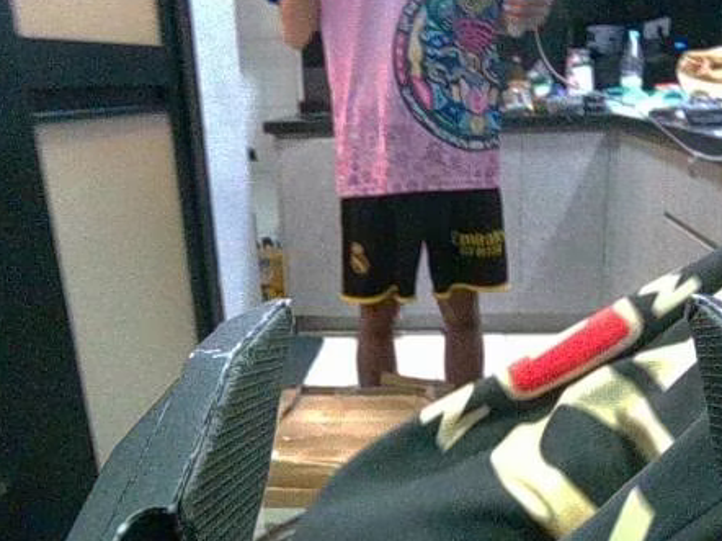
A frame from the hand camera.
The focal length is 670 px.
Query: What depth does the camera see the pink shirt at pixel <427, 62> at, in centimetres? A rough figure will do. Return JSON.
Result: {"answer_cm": 125}
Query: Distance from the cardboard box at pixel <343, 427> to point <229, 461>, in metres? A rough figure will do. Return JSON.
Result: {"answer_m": 1.01}
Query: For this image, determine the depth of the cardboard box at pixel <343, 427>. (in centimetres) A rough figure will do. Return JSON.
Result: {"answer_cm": 107}
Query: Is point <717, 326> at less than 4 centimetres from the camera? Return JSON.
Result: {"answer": false}
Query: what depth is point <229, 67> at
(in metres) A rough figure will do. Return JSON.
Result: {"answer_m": 1.17}
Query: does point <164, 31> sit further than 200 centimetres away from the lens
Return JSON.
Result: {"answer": false}
